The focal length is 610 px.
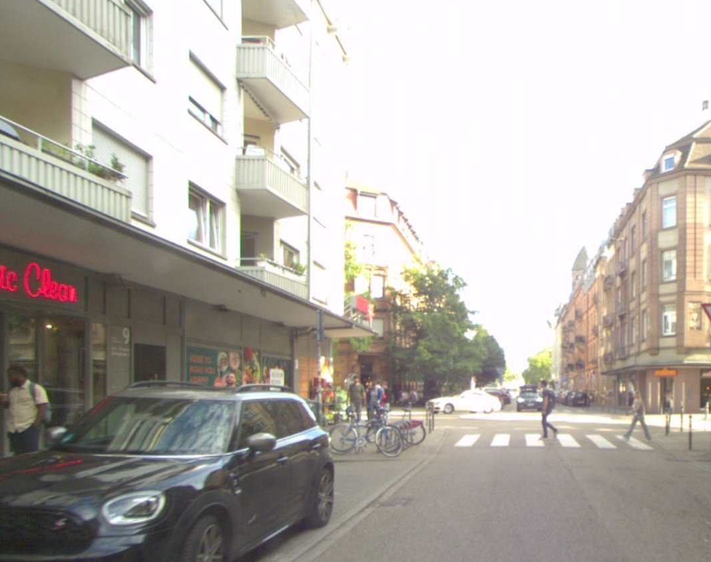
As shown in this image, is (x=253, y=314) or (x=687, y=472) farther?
(x=253, y=314)

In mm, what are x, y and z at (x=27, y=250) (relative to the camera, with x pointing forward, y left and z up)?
(10186, 4396, 290)

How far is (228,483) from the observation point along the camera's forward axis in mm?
5060

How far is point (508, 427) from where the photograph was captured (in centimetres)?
2314

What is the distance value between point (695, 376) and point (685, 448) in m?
22.2

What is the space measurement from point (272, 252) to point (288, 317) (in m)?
2.01

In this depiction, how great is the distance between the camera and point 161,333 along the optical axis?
45.9ft

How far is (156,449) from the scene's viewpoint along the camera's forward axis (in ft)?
21.2

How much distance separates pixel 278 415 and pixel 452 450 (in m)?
10.3

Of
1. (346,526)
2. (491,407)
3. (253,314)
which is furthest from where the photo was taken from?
(491,407)

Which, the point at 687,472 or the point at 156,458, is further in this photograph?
the point at 687,472

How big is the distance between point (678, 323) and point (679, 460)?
25344 mm

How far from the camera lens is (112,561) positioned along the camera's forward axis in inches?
153

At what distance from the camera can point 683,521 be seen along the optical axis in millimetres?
6770

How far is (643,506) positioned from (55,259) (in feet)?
31.2

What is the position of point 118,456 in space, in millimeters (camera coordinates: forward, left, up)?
(6278, 2164, -1703)

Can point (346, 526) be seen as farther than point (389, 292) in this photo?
No

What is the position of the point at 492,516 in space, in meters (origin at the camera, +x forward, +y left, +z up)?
(7.60, -1.80, -3.11)

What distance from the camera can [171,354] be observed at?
1431 cm

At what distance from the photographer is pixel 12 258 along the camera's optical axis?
10.7 meters

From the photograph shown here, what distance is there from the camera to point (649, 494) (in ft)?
28.6

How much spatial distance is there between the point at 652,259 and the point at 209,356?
105ft

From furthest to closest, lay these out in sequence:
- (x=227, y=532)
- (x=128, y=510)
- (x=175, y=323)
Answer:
(x=175, y=323) > (x=227, y=532) > (x=128, y=510)
